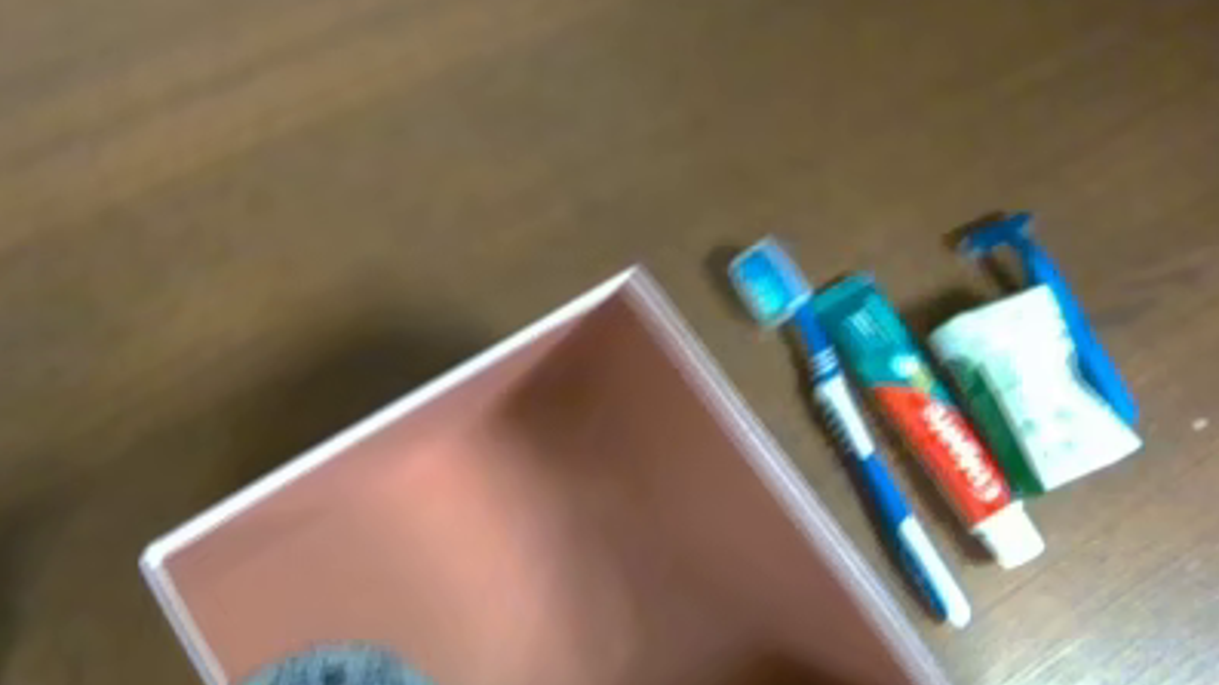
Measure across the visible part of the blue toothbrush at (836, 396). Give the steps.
Actual size ≈ 18.8 cm
Endpoints: (748, 249), (969, 618)
Size in the image = √((969 − 748)² + (618 − 249)²) = 430 px
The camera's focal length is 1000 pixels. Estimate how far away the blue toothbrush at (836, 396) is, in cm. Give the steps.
Distance from the camera = focal length × actual size / size in the image = 1000 × 18.8 / 430 = 43.7 cm
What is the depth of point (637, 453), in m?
0.41
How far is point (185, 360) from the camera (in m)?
0.41
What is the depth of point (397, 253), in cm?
44.8
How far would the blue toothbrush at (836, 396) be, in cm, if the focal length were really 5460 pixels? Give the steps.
Distance from the camera = focal length × actual size / size in the image = 5460 × 18.8 / 430 = 238.7 cm
